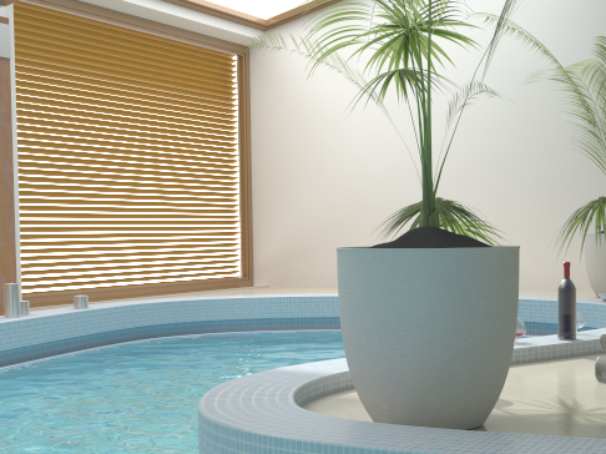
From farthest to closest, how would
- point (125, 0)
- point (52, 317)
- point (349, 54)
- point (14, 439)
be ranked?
point (349, 54)
point (125, 0)
point (52, 317)
point (14, 439)

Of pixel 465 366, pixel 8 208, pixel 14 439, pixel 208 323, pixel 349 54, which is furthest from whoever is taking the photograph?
pixel 349 54

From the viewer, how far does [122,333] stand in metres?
9.84

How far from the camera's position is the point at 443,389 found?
3689mm

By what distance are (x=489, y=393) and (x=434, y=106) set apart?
933 cm

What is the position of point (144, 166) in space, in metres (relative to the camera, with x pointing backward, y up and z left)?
(-12.60, 0.67, 1.77)

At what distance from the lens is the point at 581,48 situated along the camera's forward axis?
39.4ft

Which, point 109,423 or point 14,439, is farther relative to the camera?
point 109,423

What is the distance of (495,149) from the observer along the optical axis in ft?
41.0

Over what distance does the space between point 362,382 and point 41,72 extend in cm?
815

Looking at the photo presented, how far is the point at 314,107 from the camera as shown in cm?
1363

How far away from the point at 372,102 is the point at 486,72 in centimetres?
147

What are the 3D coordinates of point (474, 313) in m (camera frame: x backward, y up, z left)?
(-3.67, -0.29, -0.57)

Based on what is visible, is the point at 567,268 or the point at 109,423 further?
the point at 567,268

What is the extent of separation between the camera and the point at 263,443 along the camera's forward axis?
344cm

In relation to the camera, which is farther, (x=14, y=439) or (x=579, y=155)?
(x=579, y=155)

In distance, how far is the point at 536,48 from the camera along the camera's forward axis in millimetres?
12259

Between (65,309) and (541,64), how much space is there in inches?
237

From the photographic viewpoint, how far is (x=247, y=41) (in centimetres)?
1386

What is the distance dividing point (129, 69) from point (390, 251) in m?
9.19

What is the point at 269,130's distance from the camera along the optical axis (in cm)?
1395

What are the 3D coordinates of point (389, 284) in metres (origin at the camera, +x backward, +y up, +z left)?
(-3.68, -0.19, -0.29)

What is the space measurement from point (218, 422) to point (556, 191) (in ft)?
29.8
